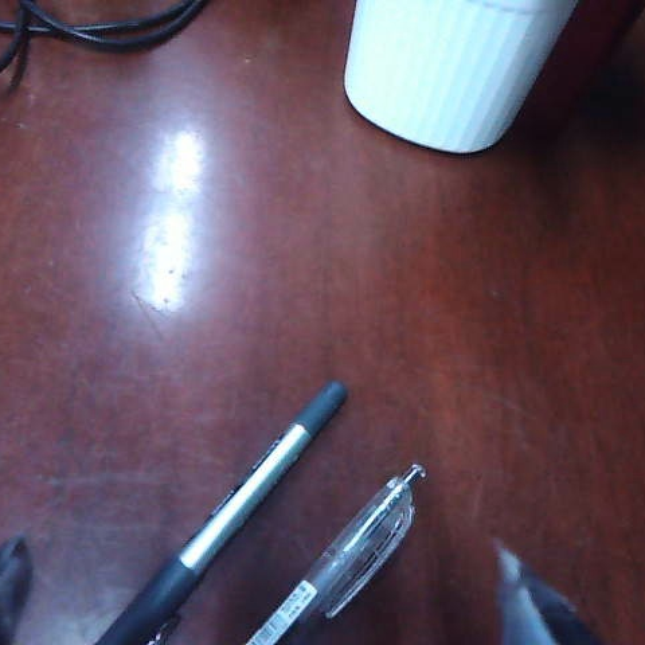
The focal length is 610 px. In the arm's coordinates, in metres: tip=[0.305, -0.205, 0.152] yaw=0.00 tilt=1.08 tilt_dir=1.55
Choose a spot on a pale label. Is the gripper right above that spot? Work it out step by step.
Pale label: at (285, 613)
Spot straight below the gripper: (270, 642)
Error right in the picture ≈ 0.003 m
Error up in the picture ≈ 0.008 m
Picture right, in the arm's axes = (cos(yaw), sin(yaw)) = (cos(0.00), sin(0.00)) = (1.000, 0.000)
Picture up, in the arm's axes = (-sin(yaw), cos(yaw)) = (0.000, 1.000)
Move = error right × picture right + error up × picture up = 0.003 × (1.000, 0.000) + 0.008 × (0.000, 1.000) = (0.003, 0.008) m
Target = tip + move = (0.305, -0.205) + (0.003, 0.008) = (0.308, -0.197) m
Length of the move = √(0.003² + 0.008²) = 0.009 m
Lined up (within 0.02 m)? 0.009 < 0.02, so yes
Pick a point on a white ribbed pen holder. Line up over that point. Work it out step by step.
White ribbed pen holder: at (453, 74)
Spot straight below the gripper: (270, 642)
Error right in the picture ≈ 0.063 m
Error up in the picture ≈ 0.210 m
Picture right, in the arm's axes = (cos(yaw), sin(yaw)) = (cos(0.00), sin(0.00)) = (1.000, 0.000)
Picture up, in the arm's axes = (-sin(yaw), cos(yaw)) = (0.000, 1.000)
Move = error right × picture right + error up × picture up = 0.063 × (1.000, 0.000) + 0.210 × (0.000, 1.000) = (0.063, 0.210) m
Target = tip + move = (0.305, -0.205) + (0.063, 0.210) = (0.368, 0.005) m
Length of the move = √(0.063² + 0.210²) = 0.219 m
Lined up to begin with (within 0.02 m)? 0.219 ≥ 0.02, so no
